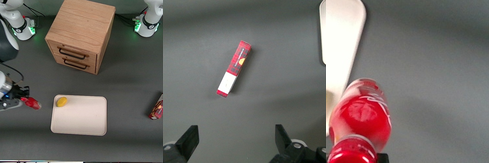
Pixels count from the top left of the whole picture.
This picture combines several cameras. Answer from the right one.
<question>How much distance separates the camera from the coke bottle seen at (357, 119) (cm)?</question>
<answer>18.2 centimeters.</answer>
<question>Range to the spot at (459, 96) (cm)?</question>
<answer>47.5 centimeters.</answer>
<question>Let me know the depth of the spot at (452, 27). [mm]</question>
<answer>462 millimeters.</answer>
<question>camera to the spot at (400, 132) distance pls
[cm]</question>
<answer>47.1 centimeters.</answer>
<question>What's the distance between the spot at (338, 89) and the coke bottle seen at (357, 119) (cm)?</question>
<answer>28.6 centimeters.</answer>
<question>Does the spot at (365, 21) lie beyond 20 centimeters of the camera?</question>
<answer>Yep.</answer>
